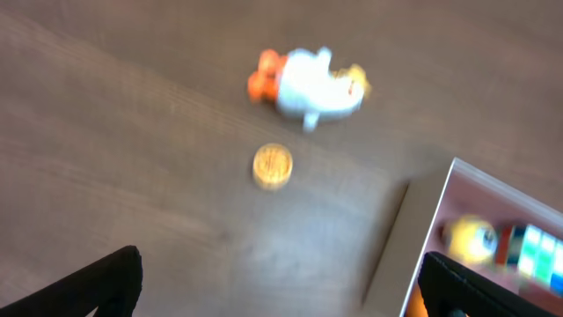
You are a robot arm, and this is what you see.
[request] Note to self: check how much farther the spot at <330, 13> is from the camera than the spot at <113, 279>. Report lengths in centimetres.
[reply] 41.1
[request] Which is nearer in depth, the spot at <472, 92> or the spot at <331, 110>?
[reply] spot at <331, 110>
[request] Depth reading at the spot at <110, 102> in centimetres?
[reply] 39.5
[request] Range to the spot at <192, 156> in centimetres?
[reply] 38.6
